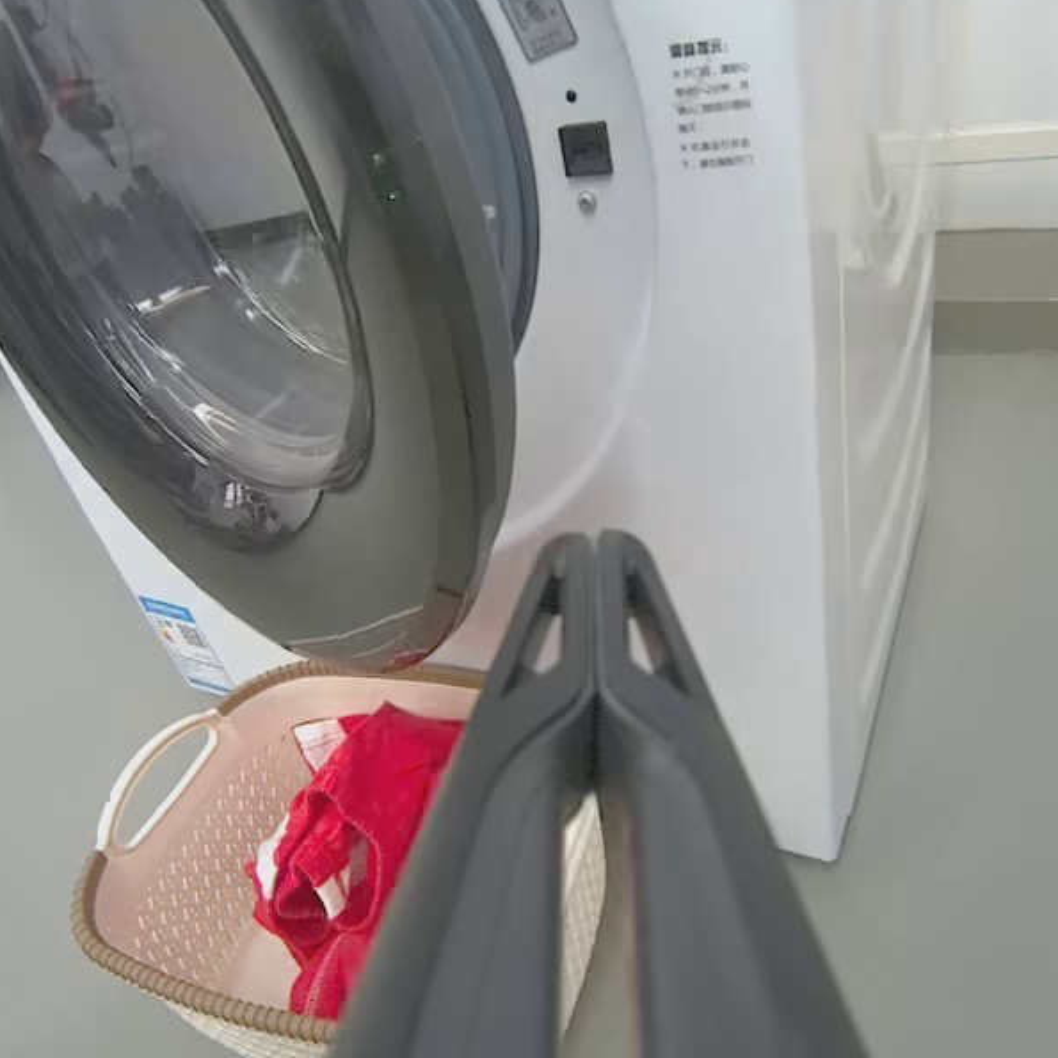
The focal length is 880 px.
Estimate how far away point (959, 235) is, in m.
1.339
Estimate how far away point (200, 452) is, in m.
0.579
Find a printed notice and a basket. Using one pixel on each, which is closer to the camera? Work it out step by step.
Printed notice: at (712, 82), depth ≈ 35.2 cm
Basket: at (175, 936), depth ≈ 59.6 cm
Comparison: 35.2 < 59.6
Closer: printed notice
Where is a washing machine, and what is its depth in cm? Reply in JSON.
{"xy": [395, 77], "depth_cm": 27.6}
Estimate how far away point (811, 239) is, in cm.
37.7
